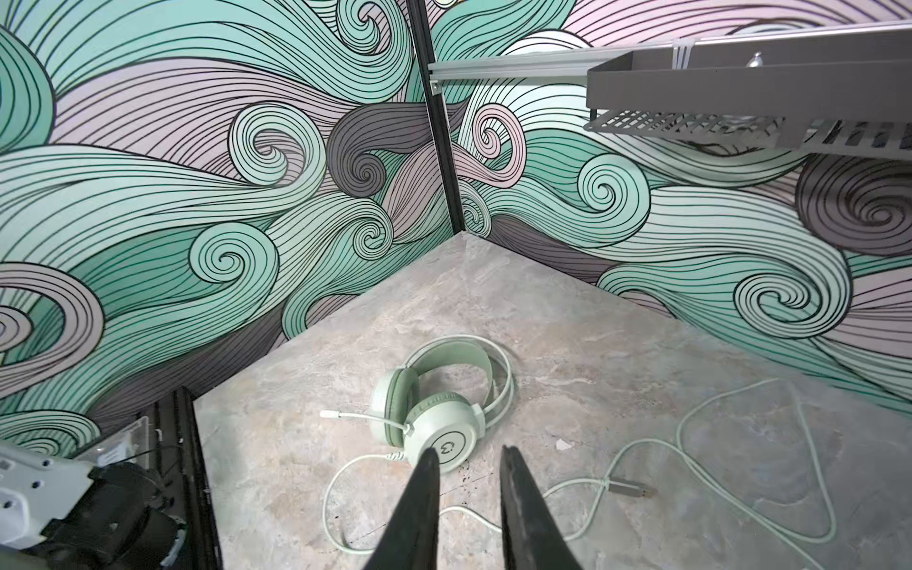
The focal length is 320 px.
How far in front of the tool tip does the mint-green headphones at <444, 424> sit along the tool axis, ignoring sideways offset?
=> about 218 millimetres
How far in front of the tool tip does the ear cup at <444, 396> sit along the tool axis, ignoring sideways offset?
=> about 254 millimetres
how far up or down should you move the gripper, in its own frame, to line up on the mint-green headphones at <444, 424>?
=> 240 millimetres down
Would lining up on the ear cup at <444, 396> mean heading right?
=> nope
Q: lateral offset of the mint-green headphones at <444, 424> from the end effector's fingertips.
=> 26 millimetres to the left
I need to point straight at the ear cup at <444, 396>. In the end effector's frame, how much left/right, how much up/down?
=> 28 millimetres to the left, then 233 millimetres down
